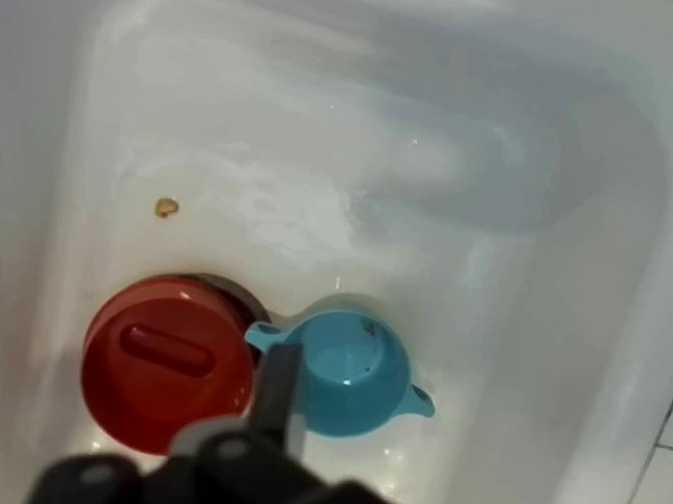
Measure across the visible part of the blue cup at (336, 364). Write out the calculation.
Physical size ≈ 9.5 cm
Endpoints: (323, 311), (355, 434)
Size in the image = √((355 − 323)² + (434 − 311)²) = 127 px
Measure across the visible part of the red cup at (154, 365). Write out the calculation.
Physical size ≈ 13.1 cm
Endpoints: (85, 402), (242, 320)
Size in the image = √((242 − 85)² + (402 − 320)²) = 177 px
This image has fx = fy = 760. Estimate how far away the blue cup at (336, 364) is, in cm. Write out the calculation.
Distance from the camera = focal length × physical size / size in the image = 760 × 9.5 / 127 = 56.9 cm
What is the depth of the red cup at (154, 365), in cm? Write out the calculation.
Distance from the camera = focal length × physical size / size in the image = 760 × 13.1 / 177 = 56.2 cm
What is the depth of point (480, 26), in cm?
34.3
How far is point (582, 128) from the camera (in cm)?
46.0
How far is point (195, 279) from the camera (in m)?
0.57
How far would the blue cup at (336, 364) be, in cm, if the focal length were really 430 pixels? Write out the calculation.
Distance from the camera = focal length × physical size / size in the image = 430 × 9.5 / 127 = 32.2 cm
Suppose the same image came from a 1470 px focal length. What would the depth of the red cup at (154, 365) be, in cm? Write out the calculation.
Distance from the camera = focal length × physical size / size in the image = 1470 × 13.1 / 177 = 108.8 cm
